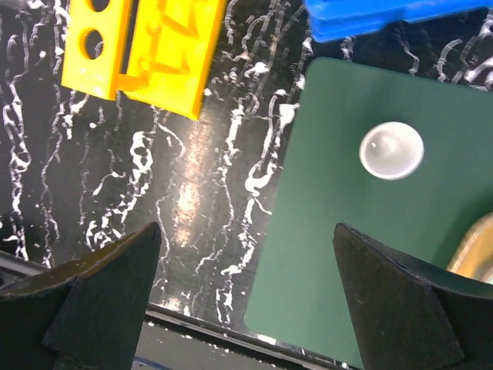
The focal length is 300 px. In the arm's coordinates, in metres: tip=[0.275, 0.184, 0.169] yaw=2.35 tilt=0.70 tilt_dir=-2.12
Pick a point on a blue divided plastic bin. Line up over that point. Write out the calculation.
Blue divided plastic bin: pixel (343, 11)
Where the gripper would land: (280, 178)
Offset right in the image ~ 0.047 m
Offset up in the image ~ 0.118 m
Image right, in the arm's axes = (cos(yaw), sin(yaw)) = (cos(2.35), sin(2.35)) = (-0.703, 0.711)
Image up, in the arm's axes = (-sin(yaw), cos(yaw)) = (-0.711, -0.703)
Move = offset right * image right + offset up * image up = 0.047 * (-0.703, 0.711) + 0.118 * (-0.711, -0.703) = (-0.117, -0.050) m
New position = tip + move = (0.275, 0.184) + (-0.117, -0.050) = (0.158, 0.134) m
Distance to move = sqrt((-0.117)**2 + (-0.050)**2) = 0.127 m
Lined up to begin with (within 0.02 m)? 0.127 >= 0.02, so no
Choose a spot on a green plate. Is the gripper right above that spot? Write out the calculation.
Green plate: pixel (421, 213)
Where the gripper would land: (280, 178)
Offset right in the image ~ 0.132 m
Offset up in the image ~ -0.032 m
Image right, in the arm's axes = (cos(yaw), sin(yaw)) = (cos(2.35), sin(2.35)) = (-0.703, 0.711)
Image up, in the arm's axes = (-sin(yaw), cos(yaw)) = (-0.711, -0.703)
Move = offset right * image right + offset up * image up = 0.132 * (-0.703, 0.711) + (-0.032) * (-0.711, -0.703) = (-0.070, 0.116) m
New position = tip + move = (0.275, 0.184) + (-0.070, 0.116) = (0.205, 0.300) m
Distance to move = sqrt((-0.070)**2 + 0.116**2) = 0.135 m
Lined up (within 0.02 m)? 0.135 >= 0.02, so no
